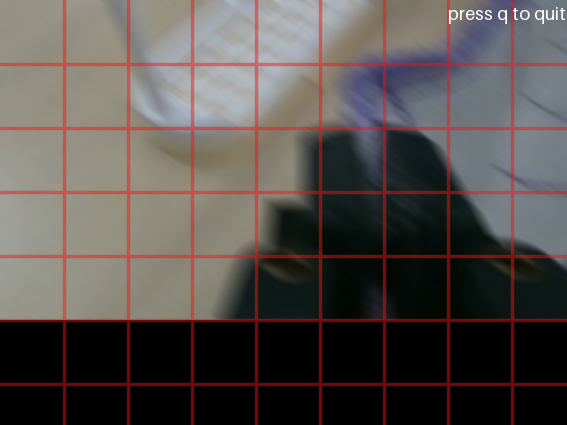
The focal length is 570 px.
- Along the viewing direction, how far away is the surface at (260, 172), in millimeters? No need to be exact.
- 267 mm
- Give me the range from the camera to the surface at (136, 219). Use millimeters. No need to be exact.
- 261 mm
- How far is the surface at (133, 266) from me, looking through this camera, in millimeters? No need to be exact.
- 245 mm
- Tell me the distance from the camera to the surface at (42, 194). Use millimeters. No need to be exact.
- 279 mm
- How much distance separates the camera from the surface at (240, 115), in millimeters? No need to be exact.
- 270 mm
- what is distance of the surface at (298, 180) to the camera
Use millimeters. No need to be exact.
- 261 mm
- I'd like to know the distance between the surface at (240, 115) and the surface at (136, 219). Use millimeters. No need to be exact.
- 67 mm
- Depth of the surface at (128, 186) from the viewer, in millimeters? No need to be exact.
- 274 mm
